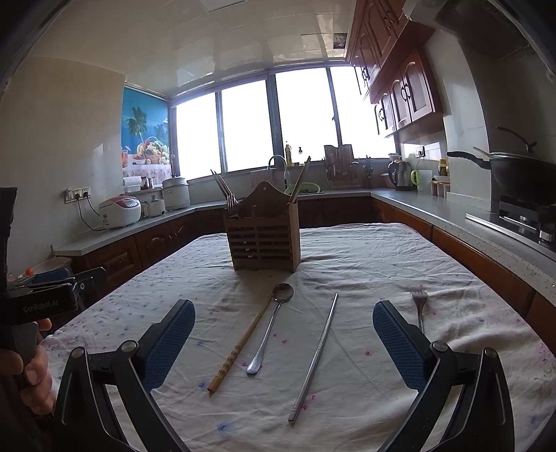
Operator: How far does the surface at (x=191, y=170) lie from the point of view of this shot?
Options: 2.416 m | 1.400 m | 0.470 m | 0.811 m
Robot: 2.416 m
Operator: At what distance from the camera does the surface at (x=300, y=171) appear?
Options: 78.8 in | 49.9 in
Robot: 78.8 in
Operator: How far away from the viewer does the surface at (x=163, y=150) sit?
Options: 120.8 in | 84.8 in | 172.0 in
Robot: 84.8 in
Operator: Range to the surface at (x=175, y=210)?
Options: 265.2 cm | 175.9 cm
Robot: 175.9 cm
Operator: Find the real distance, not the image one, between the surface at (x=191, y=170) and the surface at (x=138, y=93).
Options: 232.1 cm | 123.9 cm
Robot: 123.9 cm
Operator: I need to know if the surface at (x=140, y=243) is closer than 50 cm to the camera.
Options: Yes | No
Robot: No
